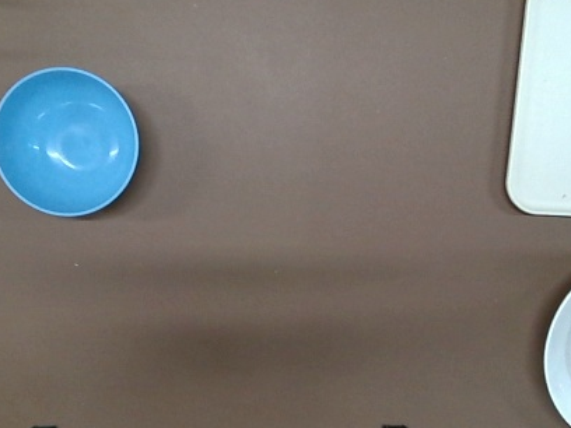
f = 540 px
### Please verify whether the lens is less than 0.4 m from the spot at (x=504, y=210).
No

### Report the depth value at the spot at (x=398, y=67).
Around 0.547 m

### How far does the camera sit from the spot at (x=367, y=325)?
Around 0.574 m

### Estimate the distance between the camera and the spot at (x=364, y=283).
Around 0.569 m

### I want to know how far the spot at (x=391, y=132) is from the camera.
Around 0.553 m

### Give me the range from the camera to the spot at (x=451, y=154).
Around 0.560 m

### Please determine how far apart the spot at (x=504, y=210) and the spot at (x=451, y=154) are.
Around 0.082 m

